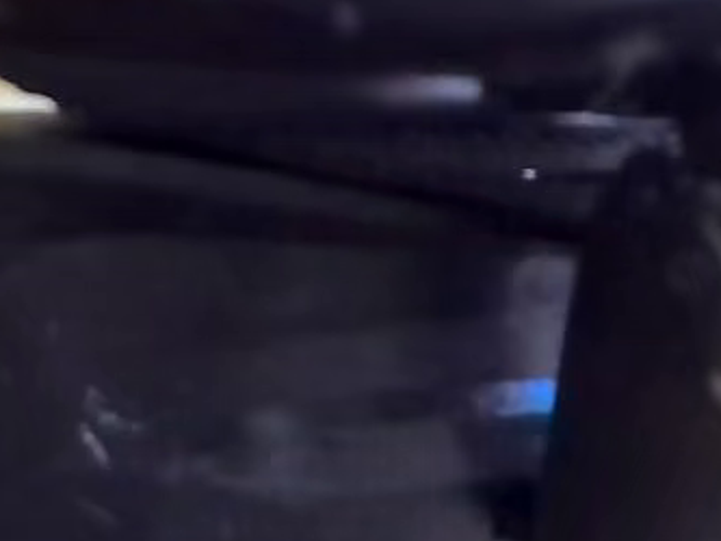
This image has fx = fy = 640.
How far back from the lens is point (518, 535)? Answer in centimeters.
10.2 cm.
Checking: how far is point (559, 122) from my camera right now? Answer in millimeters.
66 mm.
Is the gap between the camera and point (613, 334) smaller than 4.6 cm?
No.
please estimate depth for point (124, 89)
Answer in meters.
0.065 m.
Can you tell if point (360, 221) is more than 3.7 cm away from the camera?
Yes.
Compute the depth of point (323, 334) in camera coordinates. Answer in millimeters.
107 mm.
